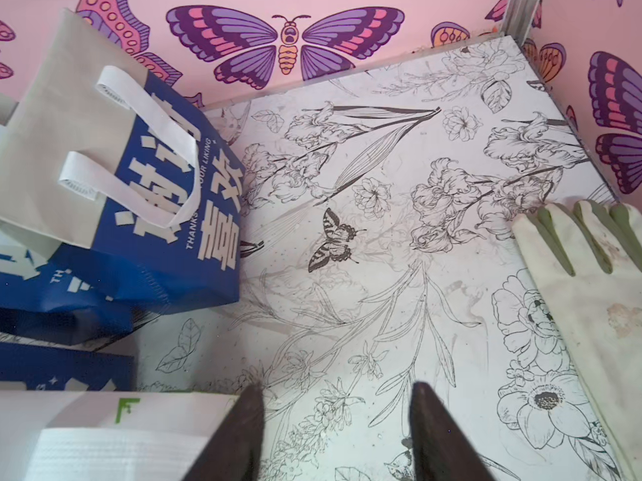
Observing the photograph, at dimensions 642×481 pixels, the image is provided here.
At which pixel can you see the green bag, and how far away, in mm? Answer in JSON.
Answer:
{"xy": [22, 437], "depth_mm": 189}

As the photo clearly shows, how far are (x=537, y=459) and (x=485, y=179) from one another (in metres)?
0.300

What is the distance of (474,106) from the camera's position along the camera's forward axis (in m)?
0.499

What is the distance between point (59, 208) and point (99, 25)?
39.4cm

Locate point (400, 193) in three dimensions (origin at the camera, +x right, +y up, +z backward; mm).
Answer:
(113, 64, -467)

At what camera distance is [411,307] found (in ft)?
1.327

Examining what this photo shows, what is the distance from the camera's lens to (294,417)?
38.6cm

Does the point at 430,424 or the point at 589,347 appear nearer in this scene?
the point at 430,424

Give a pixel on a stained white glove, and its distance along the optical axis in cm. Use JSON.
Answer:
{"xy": [641, 335], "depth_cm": 32.9}

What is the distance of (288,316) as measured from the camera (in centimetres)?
43.2

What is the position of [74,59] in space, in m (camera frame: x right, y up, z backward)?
(-0.212, 0.146, -0.288)

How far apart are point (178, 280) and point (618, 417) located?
44.5 cm

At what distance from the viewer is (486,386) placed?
0.358m

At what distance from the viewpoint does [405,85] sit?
0.544m

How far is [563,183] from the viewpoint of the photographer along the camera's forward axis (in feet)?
1.385

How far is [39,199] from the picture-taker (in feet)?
0.832

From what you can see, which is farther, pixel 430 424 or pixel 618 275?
pixel 618 275

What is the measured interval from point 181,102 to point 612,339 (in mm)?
518

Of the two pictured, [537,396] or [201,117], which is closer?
[537,396]
